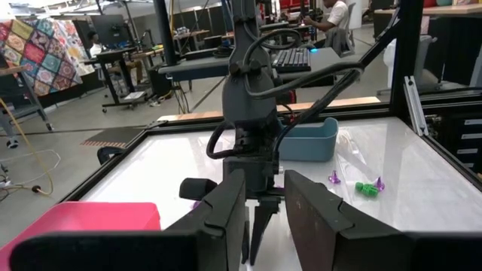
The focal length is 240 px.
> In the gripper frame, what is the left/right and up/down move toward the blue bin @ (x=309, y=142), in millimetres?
Move 117 mm right and 116 mm down.
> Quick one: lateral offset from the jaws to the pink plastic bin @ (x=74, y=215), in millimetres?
Close to 283 mm left.
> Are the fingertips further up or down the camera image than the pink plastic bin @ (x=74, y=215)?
The fingertips are further up in the camera image.
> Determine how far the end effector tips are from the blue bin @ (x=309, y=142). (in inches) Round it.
Roughly 15 in.
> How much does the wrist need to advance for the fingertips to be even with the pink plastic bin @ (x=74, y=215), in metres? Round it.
Looks like 0.22 m.
